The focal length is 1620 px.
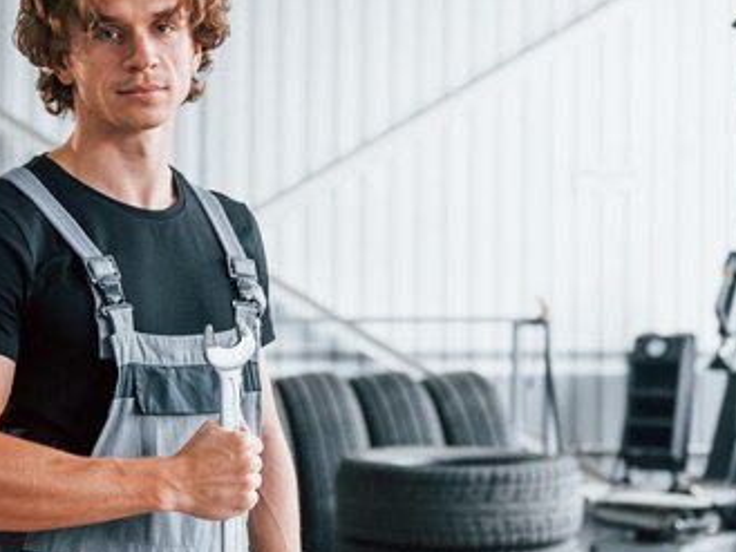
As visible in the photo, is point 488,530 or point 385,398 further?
point 385,398

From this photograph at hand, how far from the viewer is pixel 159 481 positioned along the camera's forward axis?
1.57 meters

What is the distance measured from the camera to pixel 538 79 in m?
6.81

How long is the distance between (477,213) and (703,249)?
103 centimetres

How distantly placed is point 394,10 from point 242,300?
5118mm

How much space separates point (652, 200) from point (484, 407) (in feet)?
4.52

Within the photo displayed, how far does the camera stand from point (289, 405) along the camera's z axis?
19.5 feet

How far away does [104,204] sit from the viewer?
170 centimetres

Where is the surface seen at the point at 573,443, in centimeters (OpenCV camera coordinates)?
(87, 71, 684)

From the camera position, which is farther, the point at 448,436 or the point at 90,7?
the point at 448,436

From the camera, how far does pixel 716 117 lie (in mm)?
7024

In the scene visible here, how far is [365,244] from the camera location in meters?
6.68

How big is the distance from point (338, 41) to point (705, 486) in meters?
2.33

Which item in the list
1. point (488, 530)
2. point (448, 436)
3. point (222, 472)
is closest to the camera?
point (222, 472)

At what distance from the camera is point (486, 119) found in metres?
6.78

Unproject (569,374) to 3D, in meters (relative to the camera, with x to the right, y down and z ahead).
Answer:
(0.85, 0.42, 6.82)

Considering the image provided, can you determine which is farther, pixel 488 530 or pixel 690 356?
pixel 690 356

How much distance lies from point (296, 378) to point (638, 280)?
67.0 inches

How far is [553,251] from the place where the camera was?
6849 mm

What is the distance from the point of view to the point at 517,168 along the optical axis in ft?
22.4

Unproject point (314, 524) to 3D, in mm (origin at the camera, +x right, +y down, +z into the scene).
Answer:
(-192, 886, 5757)

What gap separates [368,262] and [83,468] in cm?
511

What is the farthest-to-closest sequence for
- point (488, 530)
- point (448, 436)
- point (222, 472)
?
point (448, 436), point (488, 530), point (222, 472)
